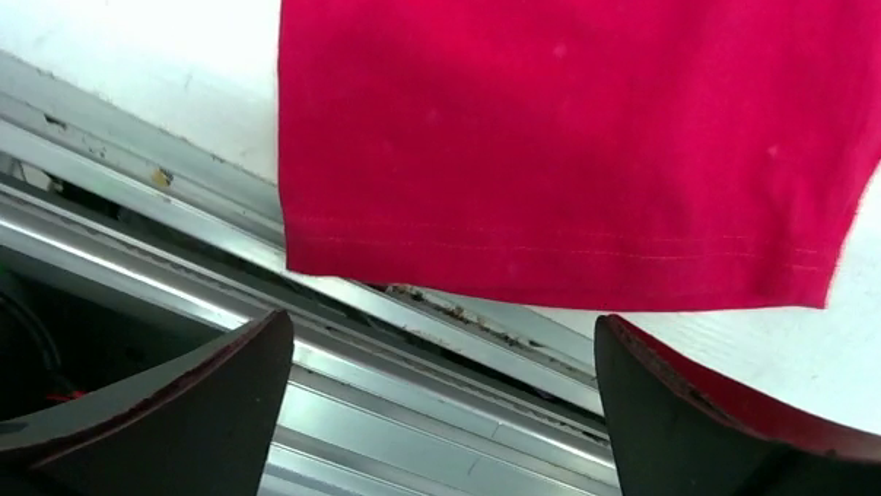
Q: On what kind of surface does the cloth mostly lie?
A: The cloth lies mostly on a white surface.
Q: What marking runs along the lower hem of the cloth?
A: Lines of stitching
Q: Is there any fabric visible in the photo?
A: Yes, there is.
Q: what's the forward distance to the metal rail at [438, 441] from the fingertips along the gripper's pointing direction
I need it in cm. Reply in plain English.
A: I'd say 0.7 cm.
